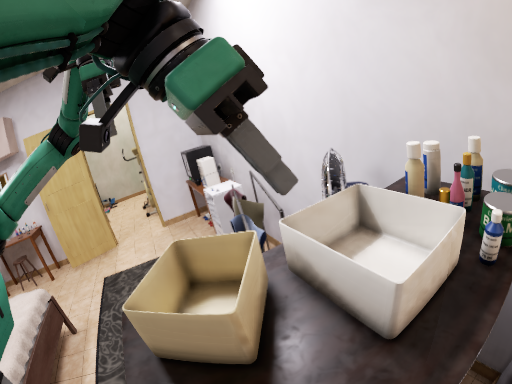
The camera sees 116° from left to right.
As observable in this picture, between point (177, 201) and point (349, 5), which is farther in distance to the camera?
point (177, 201)

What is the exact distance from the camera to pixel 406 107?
0.875 metres

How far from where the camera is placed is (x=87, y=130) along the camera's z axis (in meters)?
0.165

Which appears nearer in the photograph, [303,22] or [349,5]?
[349,5]

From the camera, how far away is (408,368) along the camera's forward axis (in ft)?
0.699

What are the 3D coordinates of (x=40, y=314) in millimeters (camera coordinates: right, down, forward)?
(-1715, 975, 1311)

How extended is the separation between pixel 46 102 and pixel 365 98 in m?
4.067

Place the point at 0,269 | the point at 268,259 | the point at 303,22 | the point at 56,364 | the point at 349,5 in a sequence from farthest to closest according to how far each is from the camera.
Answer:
1. the point at 0,269
2. the point at 56,364
3. the point at 303,22
4. the point at 349,5
5. the point at 268,259

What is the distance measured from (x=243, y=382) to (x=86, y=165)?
3.870 metres

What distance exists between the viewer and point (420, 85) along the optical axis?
77.6 cm

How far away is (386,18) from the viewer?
76.3cm

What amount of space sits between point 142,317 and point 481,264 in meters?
0.555

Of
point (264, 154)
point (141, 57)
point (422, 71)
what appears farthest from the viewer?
point (422, 71)

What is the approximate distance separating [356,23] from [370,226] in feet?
3.082

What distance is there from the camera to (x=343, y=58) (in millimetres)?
1062

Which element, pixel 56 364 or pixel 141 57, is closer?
pixel 141 57

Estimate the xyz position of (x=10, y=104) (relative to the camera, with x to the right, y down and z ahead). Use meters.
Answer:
(-3.725, -1.328, 2.349)

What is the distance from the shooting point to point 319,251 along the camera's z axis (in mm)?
353

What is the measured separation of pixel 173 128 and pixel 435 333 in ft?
12.895

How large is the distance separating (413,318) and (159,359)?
0.384 meters

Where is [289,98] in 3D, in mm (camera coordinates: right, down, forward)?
(221, -617, 1574)

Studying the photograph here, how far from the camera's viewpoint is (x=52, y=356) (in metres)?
1.151

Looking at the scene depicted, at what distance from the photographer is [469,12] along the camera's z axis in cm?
46.2
